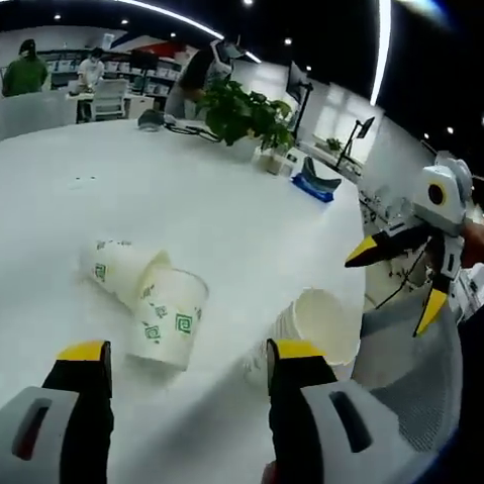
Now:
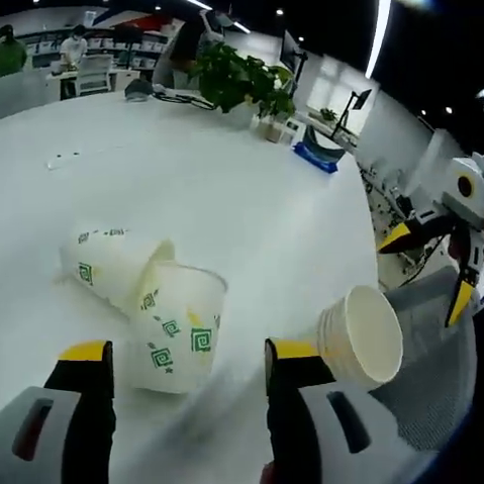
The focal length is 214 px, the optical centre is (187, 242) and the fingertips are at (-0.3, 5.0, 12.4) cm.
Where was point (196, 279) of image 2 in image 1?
[183, 280]
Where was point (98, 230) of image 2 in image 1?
[112, 240]
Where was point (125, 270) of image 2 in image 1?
[131, 271]
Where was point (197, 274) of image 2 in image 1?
[184, 275]
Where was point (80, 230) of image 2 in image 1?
[97, 240]
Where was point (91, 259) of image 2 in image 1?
[106, 261]
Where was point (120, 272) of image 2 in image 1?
[127, 273]
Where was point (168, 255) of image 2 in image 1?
[164, 261]
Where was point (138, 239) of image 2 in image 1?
[142, 248]
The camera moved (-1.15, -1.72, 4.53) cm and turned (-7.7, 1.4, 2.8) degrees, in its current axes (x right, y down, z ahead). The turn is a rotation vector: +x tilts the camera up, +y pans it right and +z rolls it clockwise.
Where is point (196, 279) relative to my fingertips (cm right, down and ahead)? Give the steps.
Same point in image 1: (183, 280)
Lens distortion: small
With the camera's turn undone = (183, 280) rotated by (7.7, -1.4, -2.8) degrees = (179, 251)
Disparity in y = 251 - 279 = -28 px
Pixels from centre = 251 - 242 = 9 px
Depth = (focal length * move down - pixels from centre * move ahead) / disparity = (214 * (-1.72) - 9 * 4.53) / (-28) = (-368.08 - 40.77) / (-28) = -408.85 / (-28) = 14.6 cm
Right of the camera = (x - centre x) * depth / focal length = (196 - 187) * 14.6 / 214 = 0.6 cm
Down from the camera = (y - centre y) * depth / focal length = (279 - 242) * 14.6 / 214 = 2.5 cm
From the fingertips = (right, down, depth) - fingertips = (0.6, 2.5, 14.6) - (-0.3, 5.0, 12.4) = (0.9, -2.5, 2.2) cm
Between the fingers? no
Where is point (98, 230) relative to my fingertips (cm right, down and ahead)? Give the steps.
Same point in image 1: (112, 240)
Lens distortion: small
With the camera's turn undone = (112, 240) rotated by (7.7, -1.4, -2.8) degrees = (105, 215)
Disparity in y = 215 - 230 = -15 px
Pixels from centre = 215 - 242 = -27 px
Depth = (focal length * move down - pixels from centre * move ahead) / disparity = (214 * (-1.72) - (-27) * 4.53) / (-15) = (-368.08 - (-122.31)) / (-15) = -245.77 / (-15) = 16.4 cm
Right of the camera: about -7.2 cm
Down from the camera: about -1.0 cm
From the fingertips = (right, down, depth) - fingertips = (-7.2, -1.0, 16.4) - (-0.3, 5.0, 12.4) = (-6.9, -6.0, 4.0) cm
Between the fingers? no
